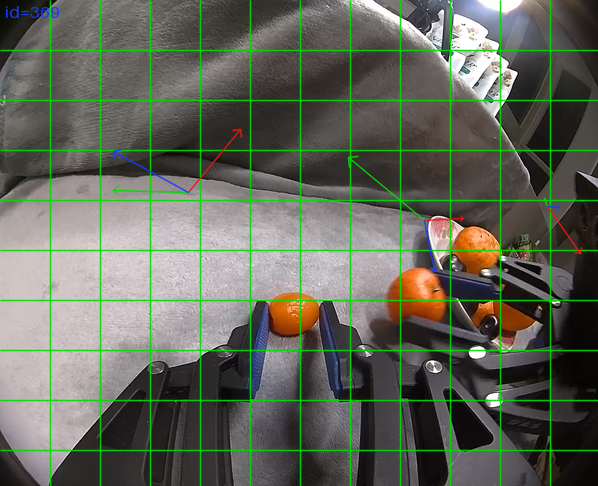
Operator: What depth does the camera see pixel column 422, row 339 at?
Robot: 105 millimetres.
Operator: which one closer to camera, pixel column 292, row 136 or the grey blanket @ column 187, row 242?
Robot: The grey blanket @ column 187, row 242.
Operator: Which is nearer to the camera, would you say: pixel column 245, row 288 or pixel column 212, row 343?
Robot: Pixel column 212, row 343.
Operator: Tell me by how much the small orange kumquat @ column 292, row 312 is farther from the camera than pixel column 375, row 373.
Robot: 50 millimetres.
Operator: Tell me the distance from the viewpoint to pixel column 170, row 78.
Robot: 107 millimetres.
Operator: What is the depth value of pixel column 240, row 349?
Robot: 82 millimetres.
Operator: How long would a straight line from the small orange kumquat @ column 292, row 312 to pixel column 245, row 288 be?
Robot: 34 millimetres.
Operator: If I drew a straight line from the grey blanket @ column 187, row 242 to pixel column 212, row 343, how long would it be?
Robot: 67 millimetres.
